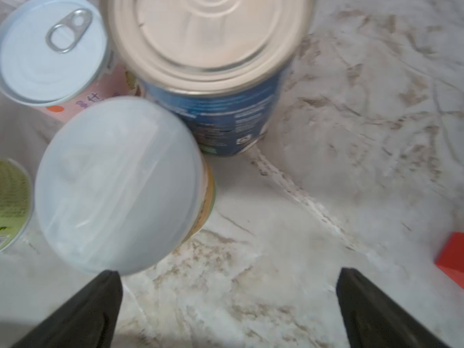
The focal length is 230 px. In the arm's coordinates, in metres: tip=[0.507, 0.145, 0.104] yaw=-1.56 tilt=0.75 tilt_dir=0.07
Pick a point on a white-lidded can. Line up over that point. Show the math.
White-lidded can: pixel (119, 184)
Where the gripper would land: (237, 254)
Offset right in the image ≈ -0.050 m
Offset up in the image ≈ 0.037 m
Image right, in the arm's axes = (cos(yaw), sin(yaw)) = (cos(-1.56), sin(-1.56)) = (0.011, -1.000)
Image up, in the arm's axes = (-sin(yaw), cos(yaw)) = (1.000, 0.011)
Move = offset right · image right + offset up · image up = -0.050 · (0.011, -1.000) + 0.037 · (1.000, 0.011) = (0.036, 0.050) m
Goal = tip + move = (0.507, 0.145) + (0.036, 0.050) = (0.543, 0.195) m
Distance to move = √(0.036² + 0.050²) = 0.062 m
Lined up already (within 0.02 m)? 0.062 ≥ 0.02, so no
